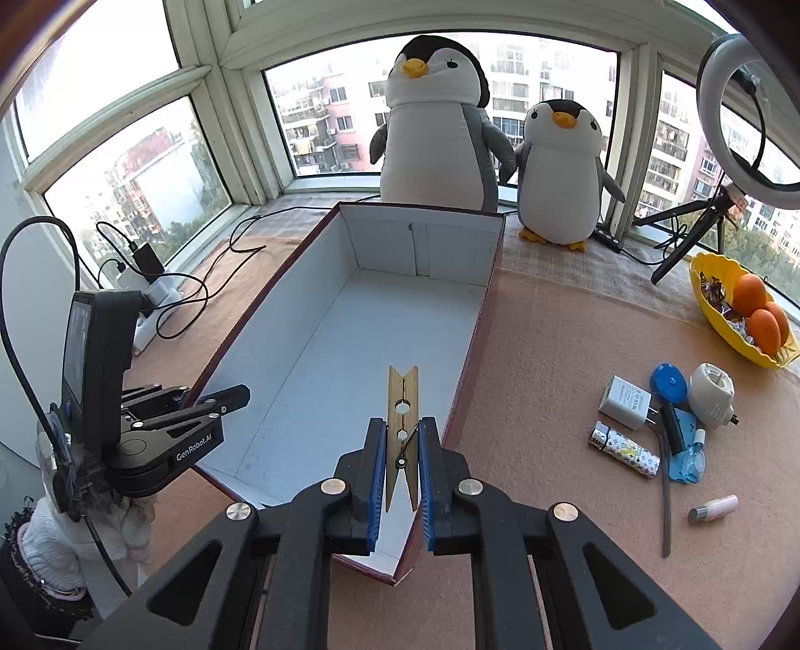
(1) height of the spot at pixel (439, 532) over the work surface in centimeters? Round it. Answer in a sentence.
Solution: It's 18 cm up.
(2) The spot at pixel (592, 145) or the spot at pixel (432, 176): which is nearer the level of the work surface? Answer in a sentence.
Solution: It's the spot at pixel (432, 176).
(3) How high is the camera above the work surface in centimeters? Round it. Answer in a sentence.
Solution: It's 26 cm up.
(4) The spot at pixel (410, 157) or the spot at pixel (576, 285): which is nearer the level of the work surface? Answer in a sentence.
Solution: The spot at pixel (576, 285) is lower.
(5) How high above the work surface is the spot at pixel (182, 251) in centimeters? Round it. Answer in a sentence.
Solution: Its height is 3 cm.
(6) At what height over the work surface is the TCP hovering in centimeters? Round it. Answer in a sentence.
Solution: I'd estimate 13 cm.
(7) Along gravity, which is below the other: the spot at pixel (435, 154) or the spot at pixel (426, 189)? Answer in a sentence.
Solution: It's the spot at pixel (426, 189).
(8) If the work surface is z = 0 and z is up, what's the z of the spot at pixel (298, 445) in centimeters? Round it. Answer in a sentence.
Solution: Its height is 0 cm.
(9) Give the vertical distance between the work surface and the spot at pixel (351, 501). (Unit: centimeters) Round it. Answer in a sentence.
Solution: It's 17 cm up.
